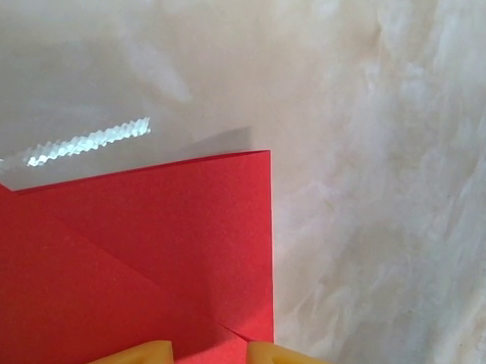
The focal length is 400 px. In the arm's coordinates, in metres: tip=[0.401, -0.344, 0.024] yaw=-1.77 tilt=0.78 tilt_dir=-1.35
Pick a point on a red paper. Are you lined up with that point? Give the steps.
Red paper: at (90, 261)
Going straight down, the gripper lands at: (197, 353)
Error right in the picture ≈ -0.026 m
Error up in the picture ≈ 0.027 m
Picture right, in the arm's axes = (cos(yaw), sin(yaw)) = (cos(-1.77), sin(-1.77)) = (-0.198, -0.980)
Picture up, in the arm's axes = (-sin(yaw), cos(yaw)) = (0.980, -0.198)
Move = error right × picture right + error up × picture up = -0.026 × (-0.198, -0.980) + 0.027 × (0.980, -0.198) = (0.032, 0.020) m
New position = tip + move = (0.401, -0.344) + (0.032, 0.020) = (0.433, -0.324) m
Length of the move = √(0.032² + 0.020²) = 0.038 m
Lined up (within 0.02 m)? 0.038 ≥ 0.02, so no
